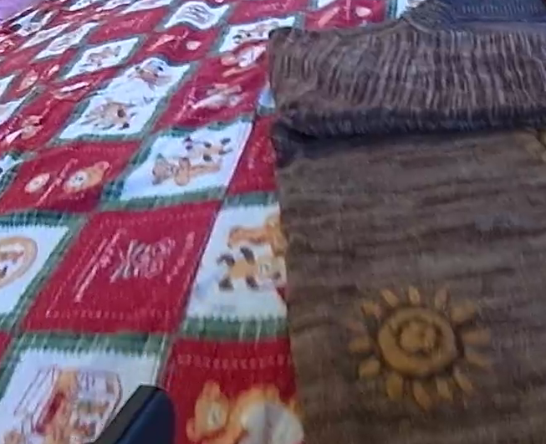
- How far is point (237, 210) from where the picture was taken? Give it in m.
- about 0.276 metres
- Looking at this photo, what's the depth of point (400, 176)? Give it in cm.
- about 25.6 centimetres
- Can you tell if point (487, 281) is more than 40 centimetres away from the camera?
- no
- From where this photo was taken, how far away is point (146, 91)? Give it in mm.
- about 442 millimetres
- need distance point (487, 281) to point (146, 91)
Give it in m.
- about 0.350 metres
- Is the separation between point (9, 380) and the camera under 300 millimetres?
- yes
